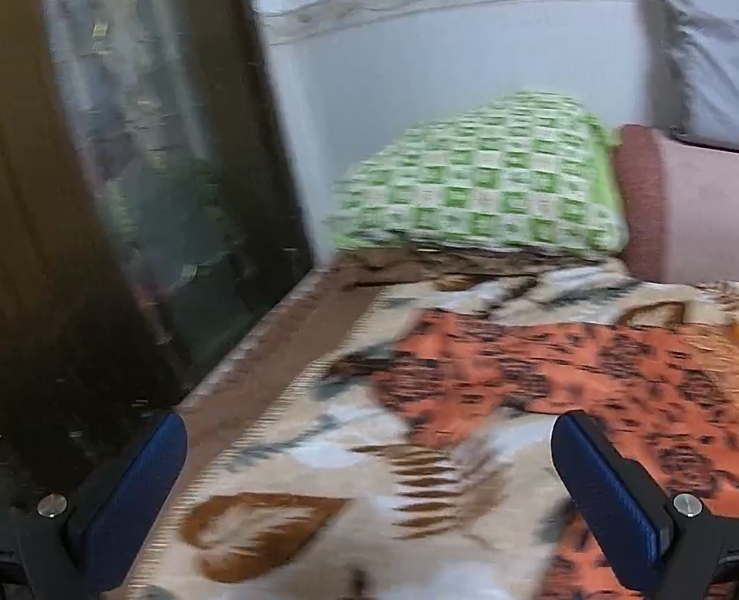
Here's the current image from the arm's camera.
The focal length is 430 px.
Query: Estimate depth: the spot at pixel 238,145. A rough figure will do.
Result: 103 centimeters.
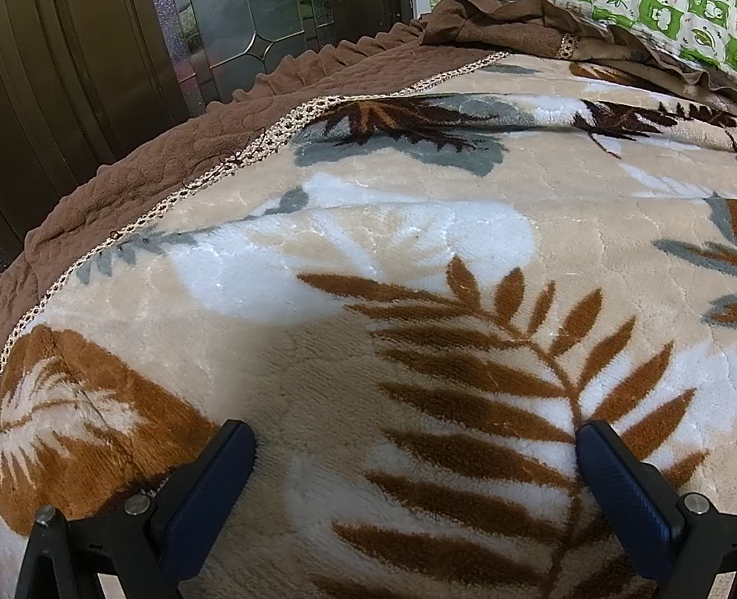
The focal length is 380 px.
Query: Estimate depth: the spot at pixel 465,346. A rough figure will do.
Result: 12 centimeters.
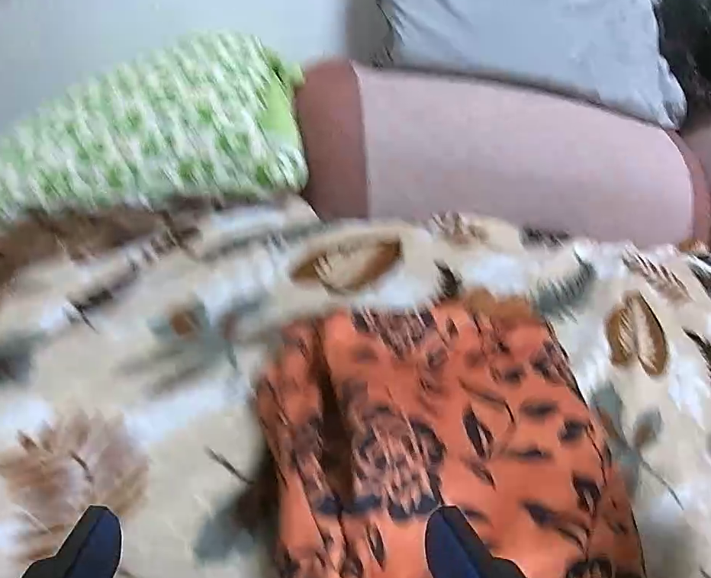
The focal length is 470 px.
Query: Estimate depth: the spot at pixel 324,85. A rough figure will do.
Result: 73 centimeters.
